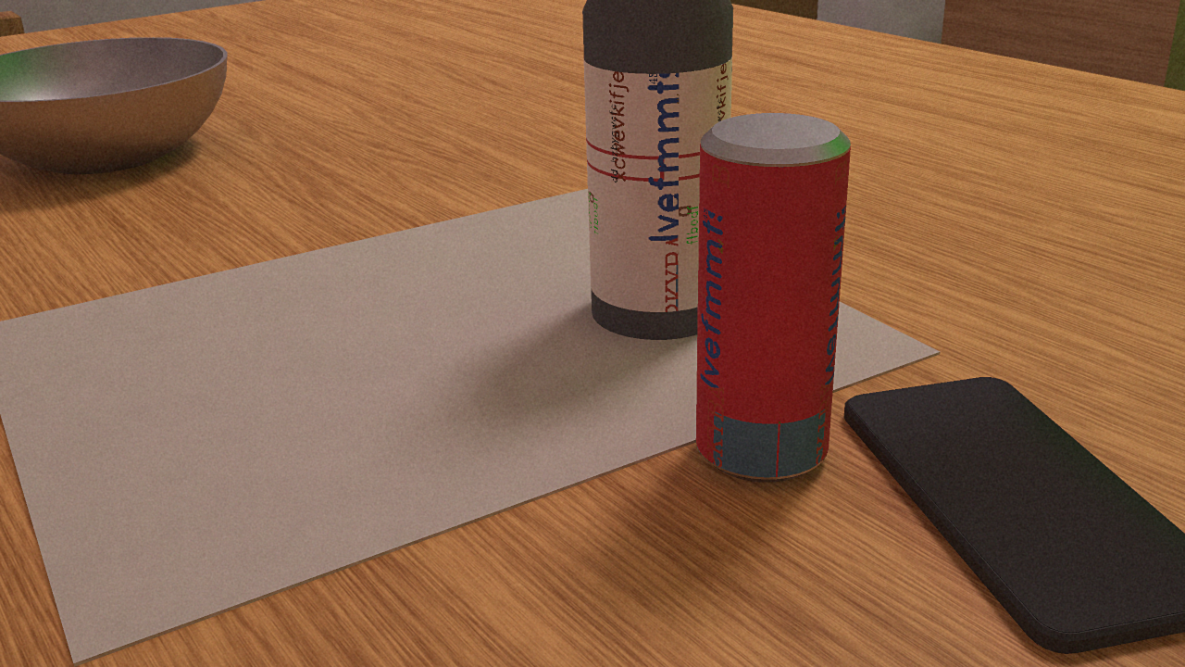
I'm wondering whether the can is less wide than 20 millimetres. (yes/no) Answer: No.
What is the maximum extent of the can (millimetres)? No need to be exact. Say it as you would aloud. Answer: One hundred thirty-nine millimetres.
